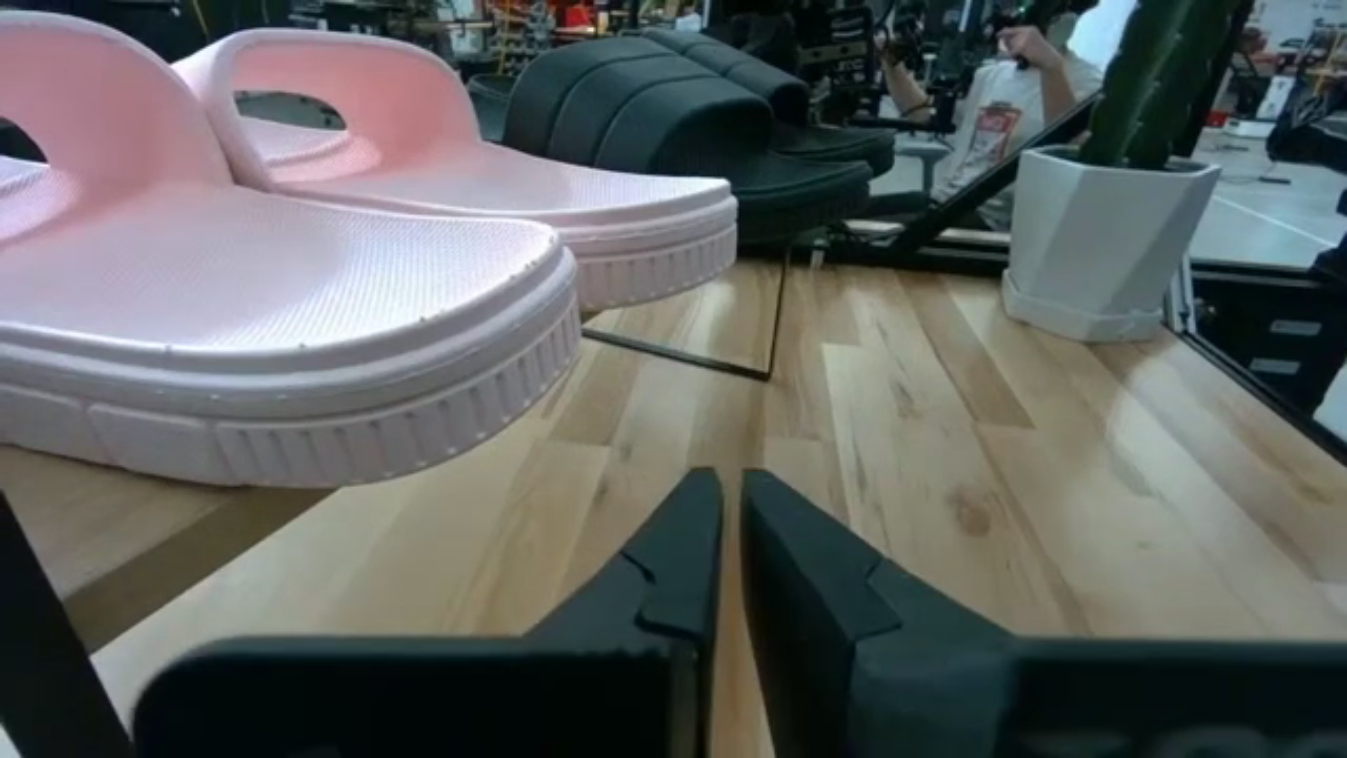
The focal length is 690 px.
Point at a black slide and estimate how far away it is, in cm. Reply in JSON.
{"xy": [619, 108], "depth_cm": 24.4}
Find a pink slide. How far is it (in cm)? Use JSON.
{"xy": [642, 228], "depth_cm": 16.3}
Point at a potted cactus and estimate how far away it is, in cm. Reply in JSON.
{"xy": [1110, 196], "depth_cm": 51.6}
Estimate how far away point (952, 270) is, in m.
0.711
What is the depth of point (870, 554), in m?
0.075
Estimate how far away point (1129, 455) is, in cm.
41.7
